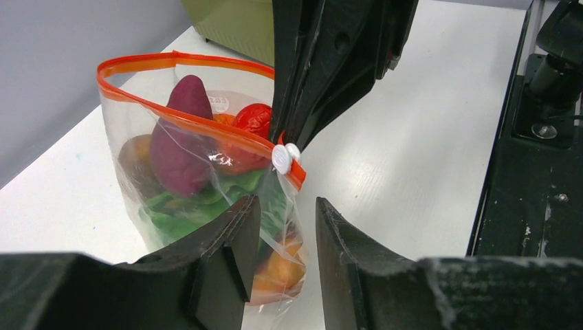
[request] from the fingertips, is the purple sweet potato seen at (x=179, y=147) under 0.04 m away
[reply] no
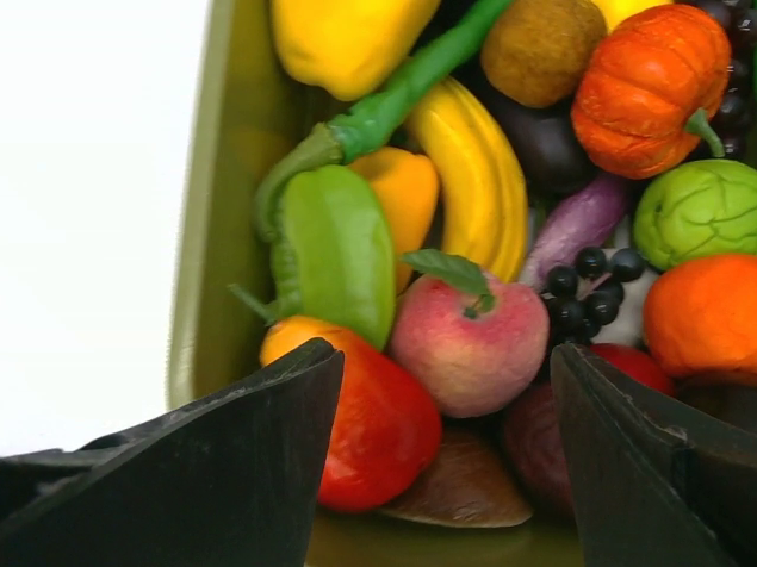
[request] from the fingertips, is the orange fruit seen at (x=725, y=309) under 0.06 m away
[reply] no
